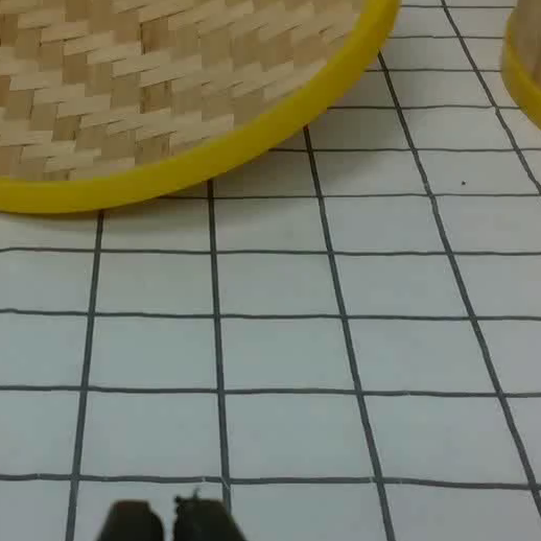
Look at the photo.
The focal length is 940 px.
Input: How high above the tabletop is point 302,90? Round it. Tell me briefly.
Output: It's 5 centimeters up.
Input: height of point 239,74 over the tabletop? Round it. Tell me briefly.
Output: Its height is 3 centimeters.
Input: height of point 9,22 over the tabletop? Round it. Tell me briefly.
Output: Its height is 2 centimeters.
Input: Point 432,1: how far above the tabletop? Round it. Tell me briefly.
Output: Its height is 0 centimeters.
